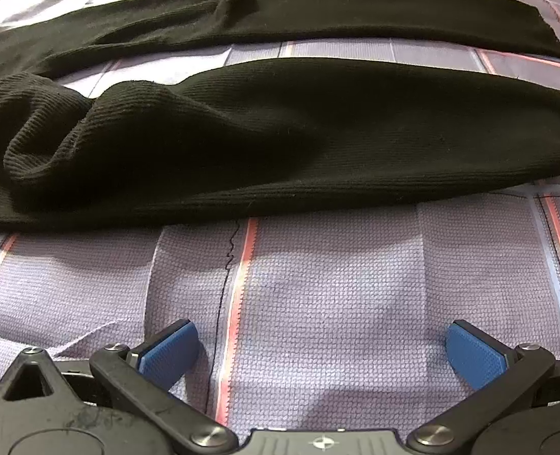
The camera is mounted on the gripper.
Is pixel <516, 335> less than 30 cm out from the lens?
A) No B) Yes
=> B
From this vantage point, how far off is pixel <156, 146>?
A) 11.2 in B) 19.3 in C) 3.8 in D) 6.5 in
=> D
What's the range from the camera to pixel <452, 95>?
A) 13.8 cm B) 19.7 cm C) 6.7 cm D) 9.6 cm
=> B
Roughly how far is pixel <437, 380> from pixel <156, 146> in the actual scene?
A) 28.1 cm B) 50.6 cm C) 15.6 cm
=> C
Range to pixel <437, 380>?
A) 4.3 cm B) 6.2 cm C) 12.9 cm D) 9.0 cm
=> C
